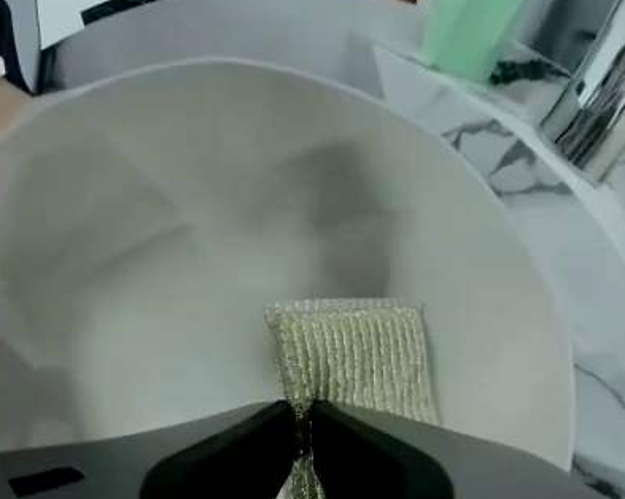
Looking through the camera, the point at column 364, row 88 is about 0.196m away.
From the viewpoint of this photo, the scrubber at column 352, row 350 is 0.113m away.
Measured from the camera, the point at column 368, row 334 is 0.117m away.
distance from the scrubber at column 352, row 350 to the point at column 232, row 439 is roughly 0.071m
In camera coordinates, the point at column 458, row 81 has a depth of 0.134m.
